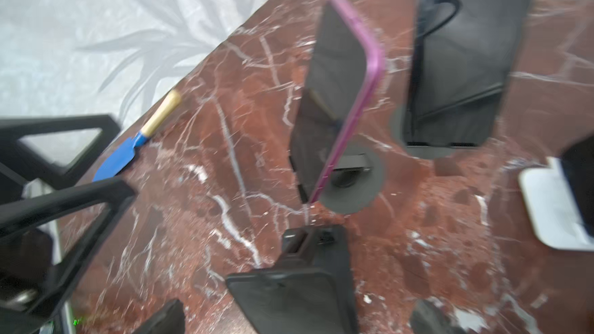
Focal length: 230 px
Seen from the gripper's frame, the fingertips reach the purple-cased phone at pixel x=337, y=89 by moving 2 centimeters right, 7 centimeters up and 9 centimeters forward.
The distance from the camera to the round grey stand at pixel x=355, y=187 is 26 centimeters.
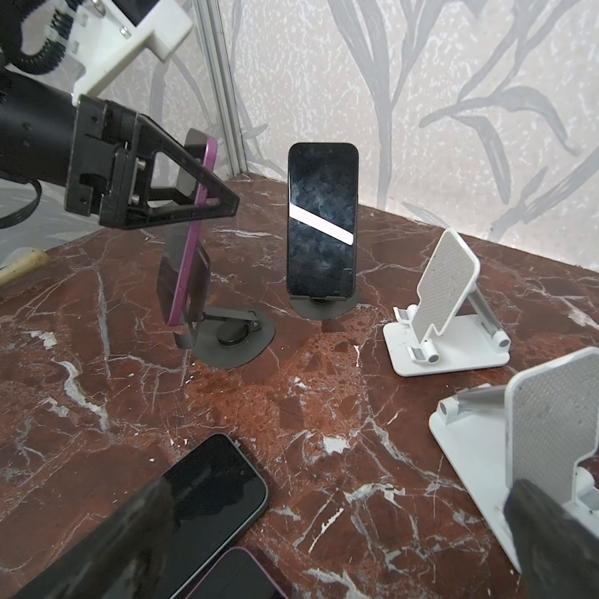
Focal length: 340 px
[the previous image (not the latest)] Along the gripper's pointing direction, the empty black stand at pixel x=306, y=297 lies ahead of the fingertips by 3 centimeters.
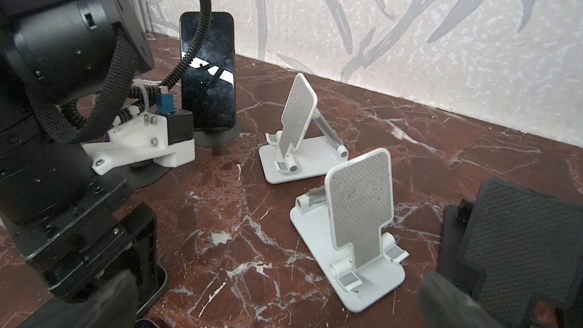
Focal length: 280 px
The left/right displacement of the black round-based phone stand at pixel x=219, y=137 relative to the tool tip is 9 centimeters left.
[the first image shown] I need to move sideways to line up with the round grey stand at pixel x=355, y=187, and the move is 6 centimeters right.
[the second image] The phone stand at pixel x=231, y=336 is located 28 centimeters from the end effector's fingertips.
